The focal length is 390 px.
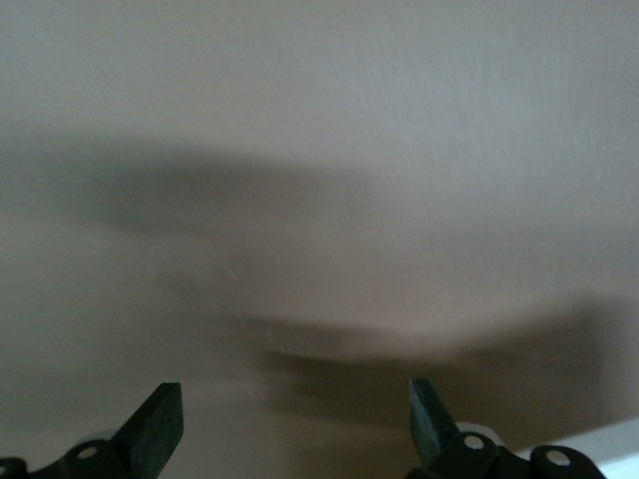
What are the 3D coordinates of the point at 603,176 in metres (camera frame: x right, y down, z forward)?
(0.122, -0.030, 0.167)

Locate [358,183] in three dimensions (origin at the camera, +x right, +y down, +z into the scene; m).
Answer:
(0.015, -0.026, 0.164)

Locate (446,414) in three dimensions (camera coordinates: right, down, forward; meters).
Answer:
(0.039, 0.054, 0.121)

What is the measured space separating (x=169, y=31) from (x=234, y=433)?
0.607 ft

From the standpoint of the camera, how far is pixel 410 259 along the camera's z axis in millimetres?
174

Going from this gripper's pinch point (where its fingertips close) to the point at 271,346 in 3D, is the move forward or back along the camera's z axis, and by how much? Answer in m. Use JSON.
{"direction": "forward", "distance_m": 0.019}

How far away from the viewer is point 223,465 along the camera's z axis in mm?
201

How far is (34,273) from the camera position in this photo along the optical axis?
170 mm

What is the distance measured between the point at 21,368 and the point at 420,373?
19.2 centimetres

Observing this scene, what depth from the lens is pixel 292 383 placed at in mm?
190

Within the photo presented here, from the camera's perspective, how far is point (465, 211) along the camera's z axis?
0.554ft

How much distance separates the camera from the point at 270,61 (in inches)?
5.92

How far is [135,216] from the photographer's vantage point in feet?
0.54

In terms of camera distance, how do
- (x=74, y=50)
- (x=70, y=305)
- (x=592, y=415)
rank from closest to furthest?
(x=74, y=50) < (x=70, y=305) < (x=592, y=415)

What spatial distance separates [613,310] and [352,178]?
5.61 inches

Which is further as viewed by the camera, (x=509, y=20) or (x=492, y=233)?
(x=492, y=233)

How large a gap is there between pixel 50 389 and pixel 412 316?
0.18 m

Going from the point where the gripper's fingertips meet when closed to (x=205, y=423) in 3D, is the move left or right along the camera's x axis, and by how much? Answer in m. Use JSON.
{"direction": "left", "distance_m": 0.049}

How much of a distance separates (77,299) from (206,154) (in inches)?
3.54

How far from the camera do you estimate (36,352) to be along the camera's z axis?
180mm

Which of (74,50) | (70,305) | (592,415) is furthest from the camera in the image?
(592,415)

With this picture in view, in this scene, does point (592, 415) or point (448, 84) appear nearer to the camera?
point (448, 84)

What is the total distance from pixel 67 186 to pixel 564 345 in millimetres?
240

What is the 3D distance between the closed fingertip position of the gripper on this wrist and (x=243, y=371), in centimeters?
3.6

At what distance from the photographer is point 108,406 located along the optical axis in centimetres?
18.9

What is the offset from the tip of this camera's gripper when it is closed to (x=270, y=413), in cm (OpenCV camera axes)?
(-1.6, 2.3, 3.0)

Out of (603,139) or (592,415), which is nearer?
(603,139)
